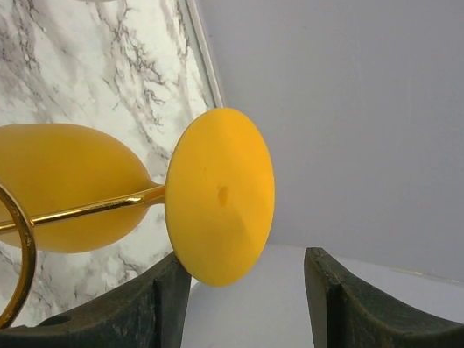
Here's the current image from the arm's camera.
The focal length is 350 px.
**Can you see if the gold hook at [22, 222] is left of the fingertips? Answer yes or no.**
yes

